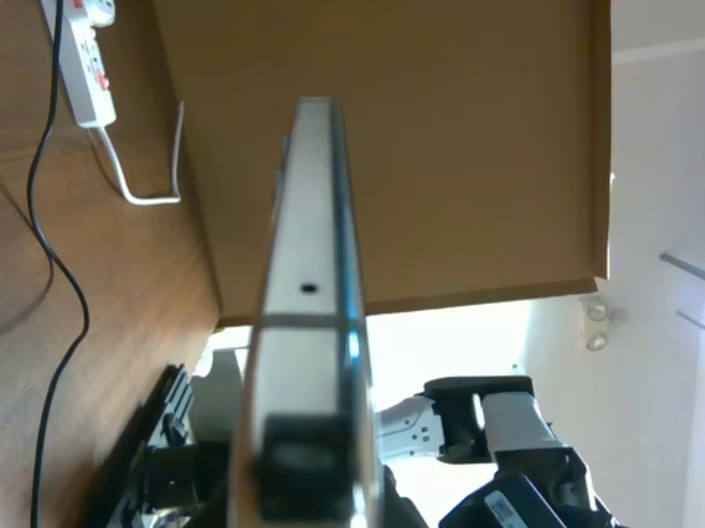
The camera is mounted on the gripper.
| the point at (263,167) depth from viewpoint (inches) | 35.7 |
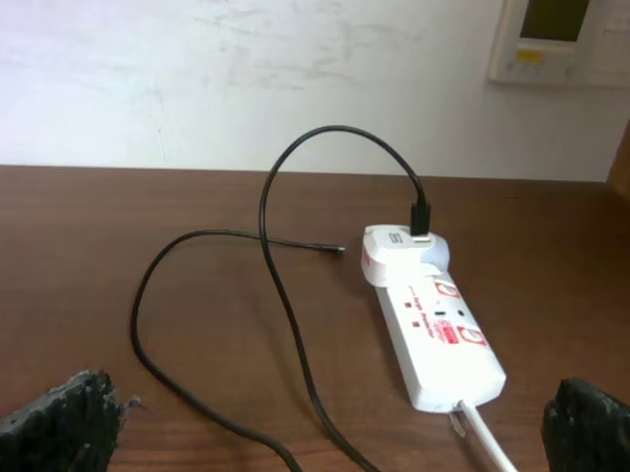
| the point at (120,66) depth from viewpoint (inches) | 21.2 |
